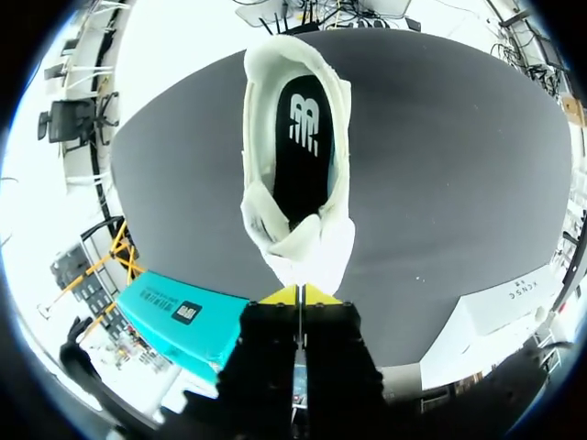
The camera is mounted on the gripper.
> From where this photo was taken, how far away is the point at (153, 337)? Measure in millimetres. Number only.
401
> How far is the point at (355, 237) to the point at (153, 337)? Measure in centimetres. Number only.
68.0
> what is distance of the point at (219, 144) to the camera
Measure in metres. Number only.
0.239
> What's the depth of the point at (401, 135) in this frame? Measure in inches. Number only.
7.2
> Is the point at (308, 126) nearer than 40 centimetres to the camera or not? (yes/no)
yes
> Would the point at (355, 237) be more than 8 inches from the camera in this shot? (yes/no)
yes
